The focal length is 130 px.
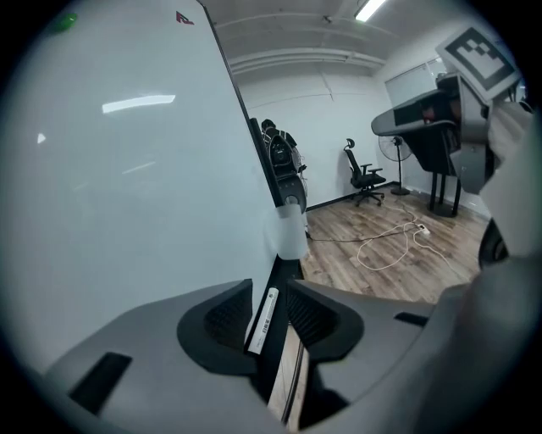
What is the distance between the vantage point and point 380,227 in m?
1.44

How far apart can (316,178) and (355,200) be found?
3.163 feet

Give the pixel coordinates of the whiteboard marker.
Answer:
[262, 320]

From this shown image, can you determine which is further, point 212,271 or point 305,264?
point 305,264

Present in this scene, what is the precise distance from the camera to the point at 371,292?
31.50 inches

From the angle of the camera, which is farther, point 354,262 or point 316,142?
point 316,142

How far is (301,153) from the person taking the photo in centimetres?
221.9

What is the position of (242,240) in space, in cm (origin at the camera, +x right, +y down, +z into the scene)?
(-4.3, 3.4, 18.1)

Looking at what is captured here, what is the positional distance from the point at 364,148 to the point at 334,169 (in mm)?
894

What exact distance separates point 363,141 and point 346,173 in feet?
2.72

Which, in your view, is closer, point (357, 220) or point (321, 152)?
point (357, 220)

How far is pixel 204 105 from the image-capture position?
0.14 m

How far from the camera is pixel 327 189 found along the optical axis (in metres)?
2.49

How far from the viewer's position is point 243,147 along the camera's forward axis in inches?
9.14

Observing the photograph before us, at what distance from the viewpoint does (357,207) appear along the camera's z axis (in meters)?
2.13

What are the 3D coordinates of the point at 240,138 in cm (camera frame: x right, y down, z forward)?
(-6.3, -15.4, 22.5)

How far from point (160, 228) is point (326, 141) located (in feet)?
9.09

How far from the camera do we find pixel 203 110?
0.14 metres
